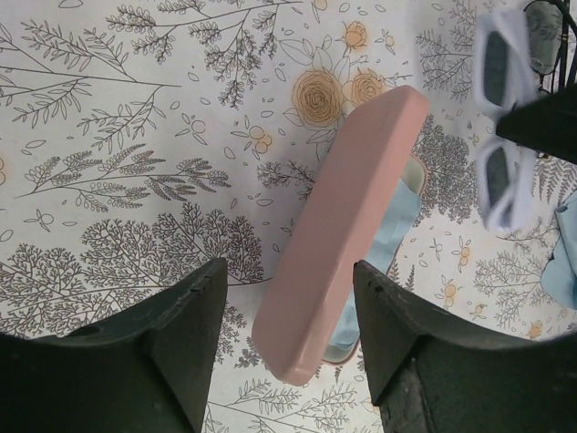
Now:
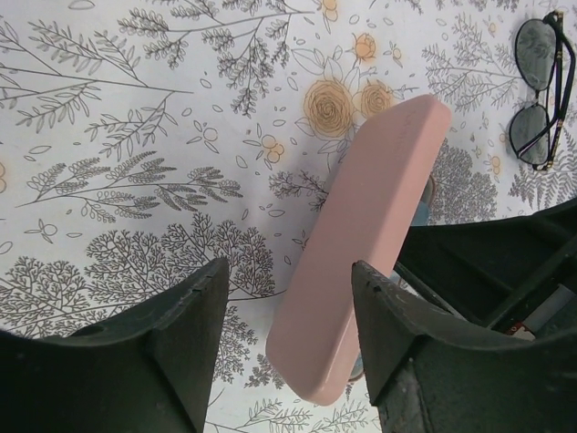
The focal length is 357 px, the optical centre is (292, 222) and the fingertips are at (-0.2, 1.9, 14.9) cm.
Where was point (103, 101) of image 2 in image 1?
[94, 96]
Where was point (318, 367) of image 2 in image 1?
[292, 351]
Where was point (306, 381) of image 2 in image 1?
[282, 364]
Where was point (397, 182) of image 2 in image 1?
[372, 173]
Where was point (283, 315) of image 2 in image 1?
[268, 301]
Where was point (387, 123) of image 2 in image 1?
[369, 114]
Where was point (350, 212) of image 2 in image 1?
[330, 202]
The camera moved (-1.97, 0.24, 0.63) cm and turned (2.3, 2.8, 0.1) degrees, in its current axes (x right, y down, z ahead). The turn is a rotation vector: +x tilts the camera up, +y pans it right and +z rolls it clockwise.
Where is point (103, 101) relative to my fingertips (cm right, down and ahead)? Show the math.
In image 1: (94, 96)
Lens distortion: small
Without the rotation = (94, 96) rotated by (-2.3, -2.8, -0.1) degrees = (73, 109)
Shift in x = 73 - 103 = -30 px
Pixels from centre = 73 - 292 = -219 px
Depth = (focal length · move right - pixels from centre · move ahead) / shift = (357 · (-1.97) - (-219) · 0.63) / (-30) = (-703.29 - (-137.97)) / (-30) = -565.32 / (-30) = 18.8 cm
Right of the camera = (x - centre x) · depth / focal length = (103 - 292) · 18.8 / 357 = -10.0 cm
Down from the camera = (y - centre y) · depth / focal length = (101 - 222) · 18.8 / 357 = -6.4 cm
Offset = (right, down, depth) - fingertips = (-10.0, -6.4, 18.8) - (-0.2, 1.9, 14.9) = (-9.8, -8.3, 3.9) cm
Would closing now pinch that exact spot? no
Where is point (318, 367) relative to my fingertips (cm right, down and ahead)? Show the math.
In image 1: (292, 351)
Lens distortion: small
Without the rotation = (292, 351) rotated by (-2.3, -2.8, -0.1) degrees = (275, 368)
Shift in x = 275 - 318 = -43 px
Pixels from centre = 275 - 292 = -17 px
Depth = (focal length · move right - pixels from centre · move ahead) / shift = (357 · (-1.97) - (-17) · 0.63) / (-43) = (-703.29 - (-10.71)) / (-43) = -692.58 / (-43) = 16.1 cm
Right of the camera = (x - centre x) · depth / focal length = (318 - 292) · 16.1 / 357 = 1.2 cm
Down from the camera = (y - centre y) · depth / focal length = (367 - 222) · 16.1 / 357 = 6.5 cm
Offset = (right, down, depth) - fingertips = (1.2, 6.5, 16.1) - (-0.2, 1.9, 14.9) = (1.4, 4.6, 1.2) cm
Would closing now pinch that exact spot? no
